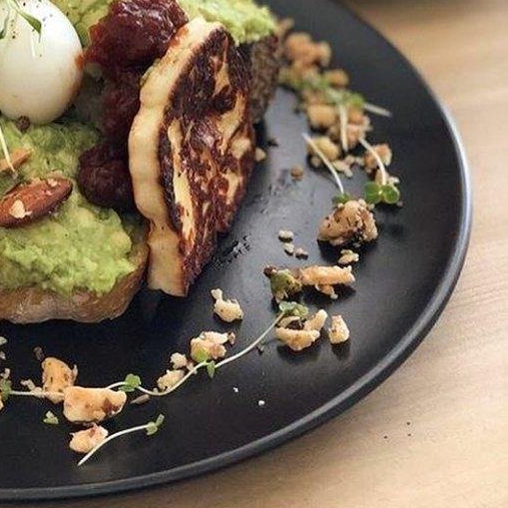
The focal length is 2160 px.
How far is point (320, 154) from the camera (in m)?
0.624
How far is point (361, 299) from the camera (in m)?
0.567
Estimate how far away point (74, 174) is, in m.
0.580
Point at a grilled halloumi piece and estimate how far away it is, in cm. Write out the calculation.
Position in the image: (191, 150)
Opposite edges: (173, 292), (205, 22)
Span in pixels = √((205 - 173)² + (292 - 22)²) = 272 px
True span ≈ 7.3 cm
Distance = focal length · true span / span in pixels = 2160 · 7.3 / 272 = 58.0 cm
